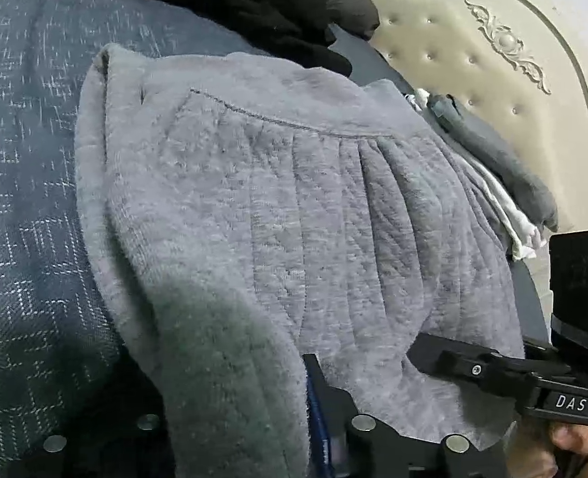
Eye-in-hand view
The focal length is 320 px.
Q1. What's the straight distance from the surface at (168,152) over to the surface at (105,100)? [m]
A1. 0.041

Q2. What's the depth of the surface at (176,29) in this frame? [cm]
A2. 21.4

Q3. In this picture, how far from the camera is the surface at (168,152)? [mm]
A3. 120

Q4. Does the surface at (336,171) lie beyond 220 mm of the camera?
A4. no

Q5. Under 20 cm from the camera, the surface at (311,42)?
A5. no

